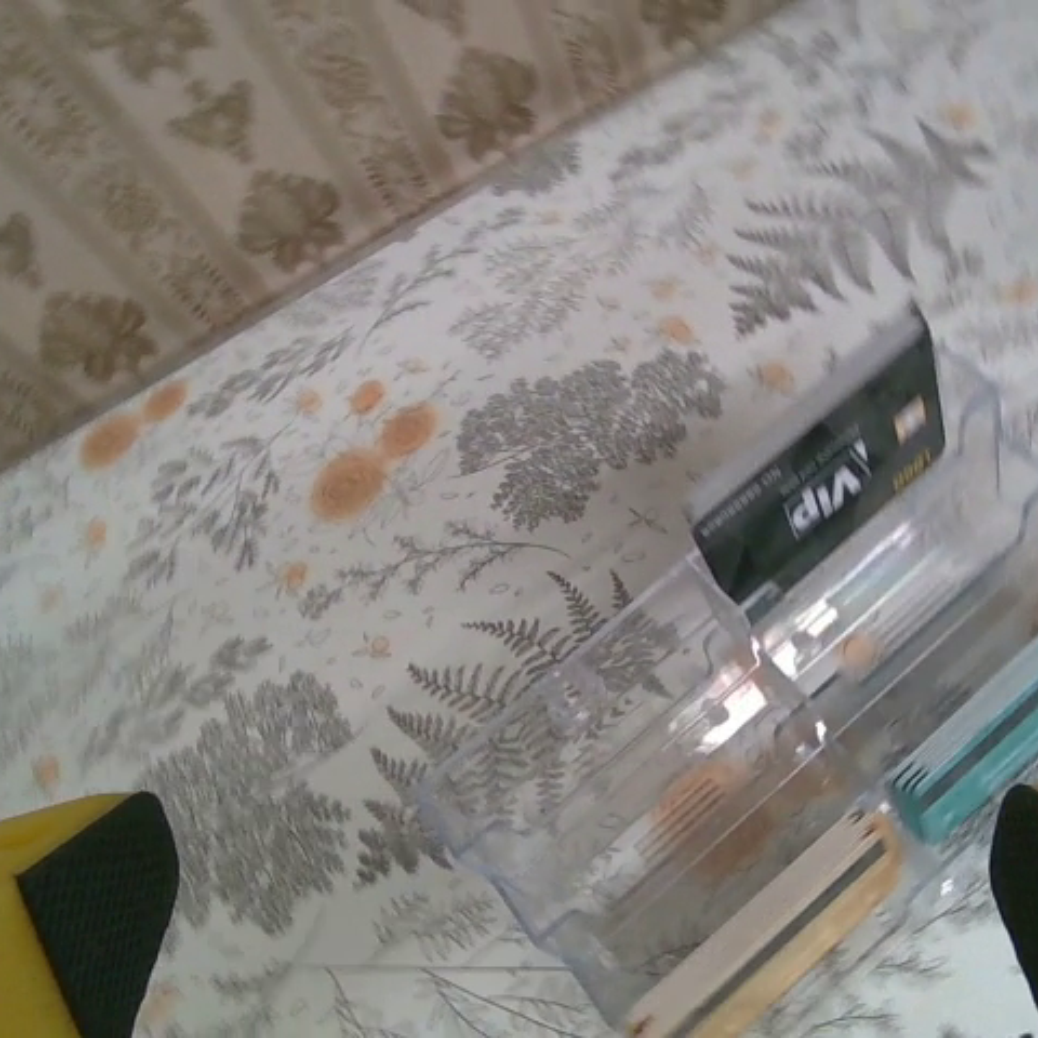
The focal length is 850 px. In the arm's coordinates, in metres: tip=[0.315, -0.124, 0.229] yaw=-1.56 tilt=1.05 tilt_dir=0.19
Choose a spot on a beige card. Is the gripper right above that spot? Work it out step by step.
Beige card: at (773, 961)
Going straight down, the gripper lands at: (760, 958)
Offset right in the picture: about 0.002 m
Offset up in the picture: about 0.000 m
Picture right, in the arm's axes = (cos(yaw), sin(yaw)) = (cos(-1.56), sin(-1.56)) = (0.011, -1.000)
Picture up, in the arm's axes = (-sin(yaw), cos(yaw)) = (1.000, 0.011)
Move = offset right * picture right + offset up * picture up = 0.002 * (0.011, -1.000) + 0.000 * (1.000, 0.011) = (0.000, -0.002) m
New position = tip + move = (0.315, -0.124) + (0.000, -0.002) = (0.315, -0.126) m
Distance to move = sqrt(0.000^2 + (-0.002)^2) = 0.002 m
Lined up (within 0.02 m)? 0.002 < 0.02, so yes
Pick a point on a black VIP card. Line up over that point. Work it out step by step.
Black VIP card: at (816, 487)
Going straight down, the gripper lands at: (760, 958)
Offset right in the picture: about 0.036 m
Offset up in the picture: about 0.113 m
Picture right, in the arm's axes = (cos(yaw), sin(yaw)) = (cos(-1.56), sin(-1.56)) = (0.011, -1.000)
Picture up, in the arm's axes = (-sin(yaw), cos(yaw)) = (1.000, 0.011)
Move = offset right * picture right + offset up * picture up = 0.036 * (0.011, -1.000) + 0.113 * (1.000, 0.011) = (0.113, -0.035) m
New position = tip + move = (0.315, -0.124) + (0.113, -0.035) = (0.428, -0.159) m
Distance to move = sqrt(0.113^2 + (-0.035)^2) = 0.118 m
Already lined up (within 0.02 m)? 0.118 >= 0.02, so no
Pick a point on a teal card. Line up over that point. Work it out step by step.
Teal card: at (1010, 716)
Going straight down, the gripper lands at: (760, 958)
Offset right in the picture: about 0.079 m
Offset up in the picture: about 0.059 m
Picture right, in the arm's axes = (cos(yaw), sin(yaw)) = (cos(-1.56), sin(-1.56)) = (0.011, -1.000)
Picture up, in the arm's axes = (-sin(yaw), cos(yaw)) = (1.000, 0.011)
Move = offset right * picture right + offset up * picture up = 0.079 * (0.011, -1.000) + 0.059 * (1.000, 0.011) = (0.060, -0.078) m
New position = tip + move = (0.315, -0.124) + (0.060, -0.078) = (0.375, -0.202) m
Distance to move = sqrt(0.060^2 + (-0.078)^2) = 0.098 m
Already lined up (within 0.02 m)? 0.098 >= 0.02, so no
